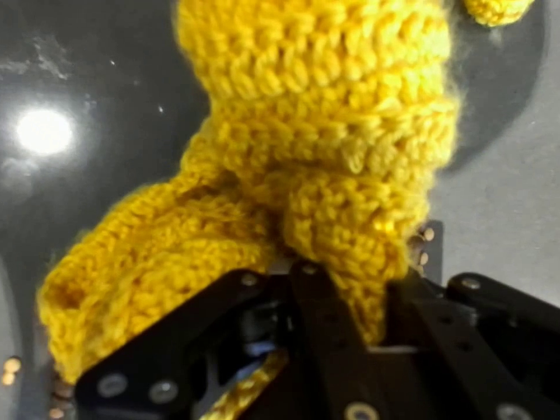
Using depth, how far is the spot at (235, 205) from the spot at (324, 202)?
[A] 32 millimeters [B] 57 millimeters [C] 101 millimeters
[A]
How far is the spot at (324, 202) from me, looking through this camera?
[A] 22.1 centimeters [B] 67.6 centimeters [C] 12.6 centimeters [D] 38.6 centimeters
[C]
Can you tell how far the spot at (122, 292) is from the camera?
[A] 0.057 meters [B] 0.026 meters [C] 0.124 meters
[C]
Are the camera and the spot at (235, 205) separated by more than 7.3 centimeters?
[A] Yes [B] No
[A]
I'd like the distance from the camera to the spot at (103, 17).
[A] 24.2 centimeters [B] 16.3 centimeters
[B]
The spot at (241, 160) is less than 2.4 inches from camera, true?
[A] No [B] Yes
[A]
